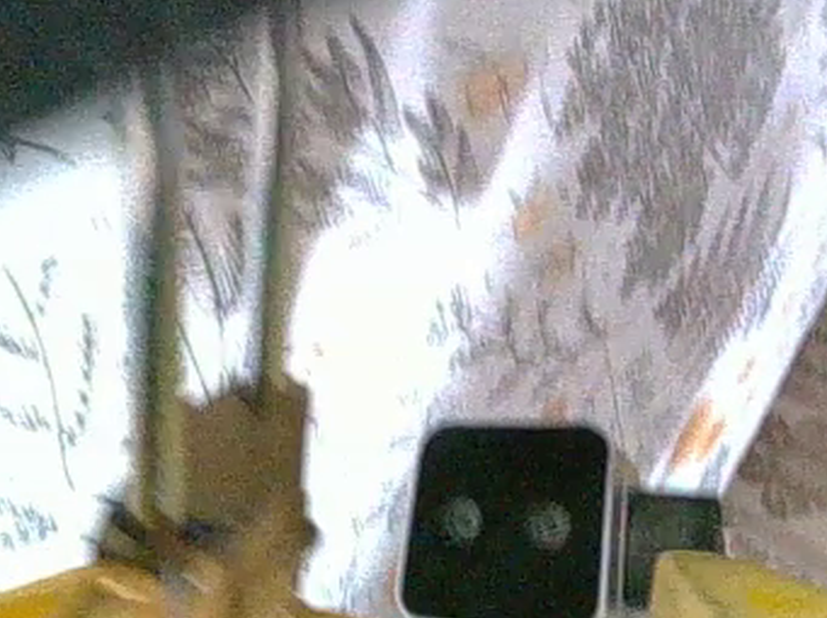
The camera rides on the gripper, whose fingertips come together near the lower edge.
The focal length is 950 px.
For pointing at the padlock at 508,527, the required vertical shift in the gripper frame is down.
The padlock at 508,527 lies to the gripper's right.
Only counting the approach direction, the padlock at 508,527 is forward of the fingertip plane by 3 inches.
